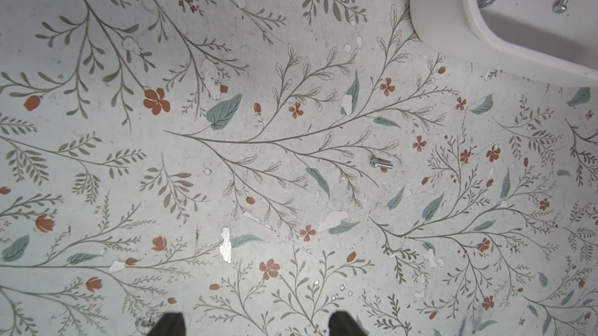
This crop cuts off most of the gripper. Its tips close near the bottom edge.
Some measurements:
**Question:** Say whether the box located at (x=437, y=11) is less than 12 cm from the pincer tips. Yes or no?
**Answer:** no

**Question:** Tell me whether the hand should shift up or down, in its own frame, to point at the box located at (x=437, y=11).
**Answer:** up

